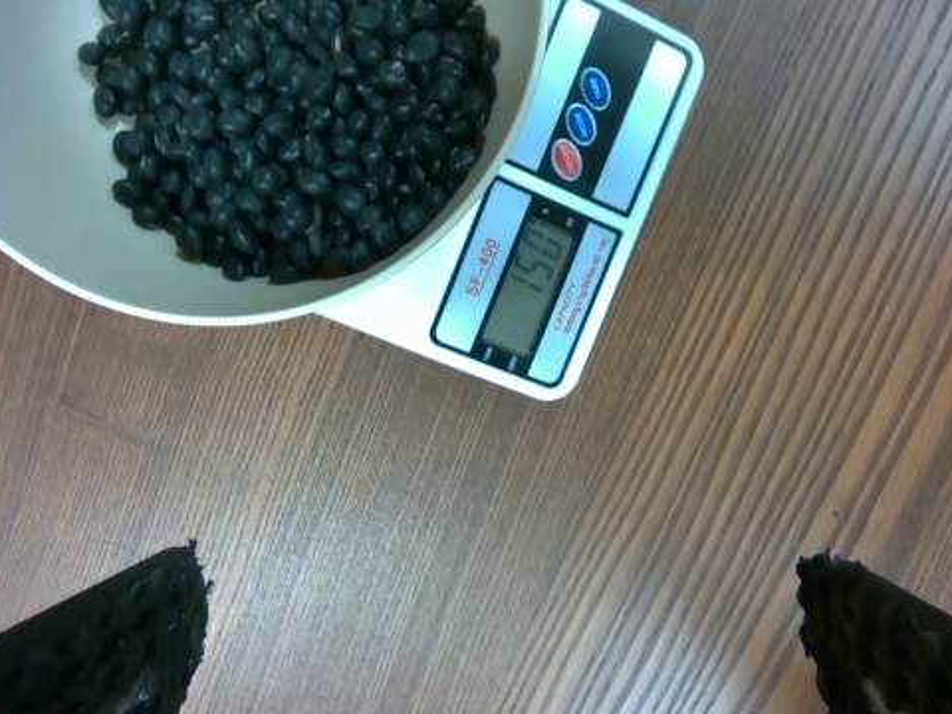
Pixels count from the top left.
How far left/right must the TCP travel to sit in line with the scale at pixel <502, 300>?

left by 0.006m

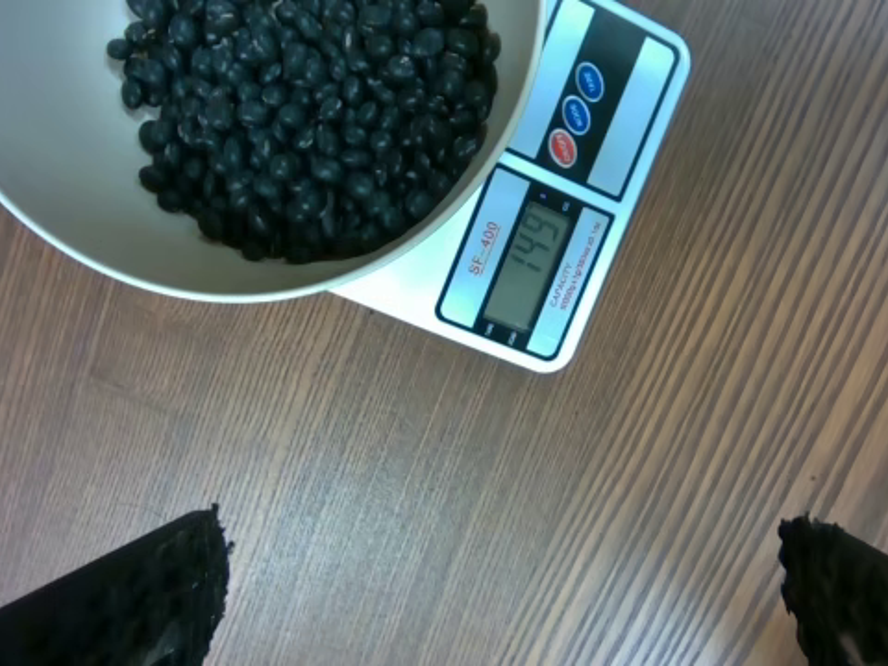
How far left/right must the TCP travel to sit in line with the scale at pixel <500, 283>?

left by 0.007m

